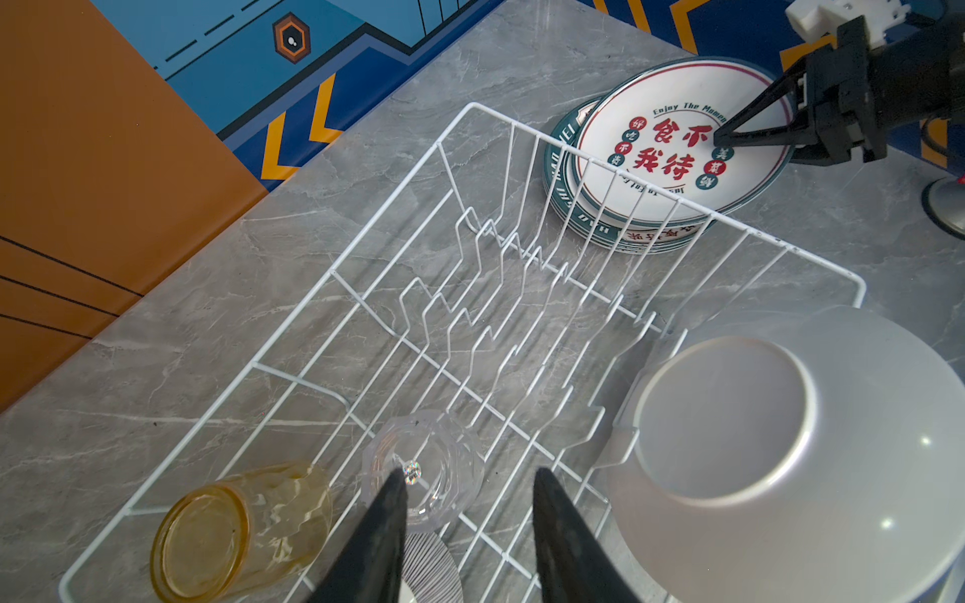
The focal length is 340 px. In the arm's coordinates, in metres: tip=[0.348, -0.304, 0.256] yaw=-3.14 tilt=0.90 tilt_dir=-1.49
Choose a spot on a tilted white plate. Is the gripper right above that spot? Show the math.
Tilted white plate: at (783, 443)
Where the gripper would land: (492, 470)
Offset right in the picture ~ 0.145 m
Offset up in the picture ~ 0.013 m
Picture right, in the arm's axes = (cos(yaw), sin(yaw)) = (cos(-3.14), sin(-3.14)) = (-1.000, -0.002)
Picture up, in the arm's axes = (-sin(yaw), cos(yaw)) = (0.002, -1.000)
Move = offset right * picture right + offset up * picture up = 0.145 * (-1.000, -0.002) + 0.013 * (0.002, -1.000) = (-0.145, -0.013) m
Target = tip + move = (0.348, -0.304) + (-0.145, -0.013) = (0.203, -0.317) m
Length of the move = sqrt((-0.145)**2 + (-0.013)**2) = 0.146 m
Lined up (within 0.02 m)? 0.146 >= 0.02, so no
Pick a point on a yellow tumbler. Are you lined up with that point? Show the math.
Yellow tumbler: at (235, 526)
Where the gripper would land: (492, 470)
Offset right in the picture ~ -0.161 m
Offset up in the picture ~ -0.027 m
Picture right, in the arm's axes = (cos(yaw), sin(yaw)) = (cos(-3.14), sin(-3.14)) = (-1.000, -0.002)
Picture up, in the arm's axes = (-sin(yaw), cos(yaw)) = (0.002, -1.000)
Move = offset right * picture right + offset up * picture up = -0.161 * (-1.000, -0.002) + (-0.027) * (0.002, -1.000) = (0.161, 0.027) m
Target = tip + move = (0.348, -0.304) + (0.161, 0.027) = (0.509, -0.277) m
Length of the move = sqrt(0.161**2 + 0.027**2) = 0.163 m
Lined up (within 0.02 m)? 0.163 >= 0.02, so no
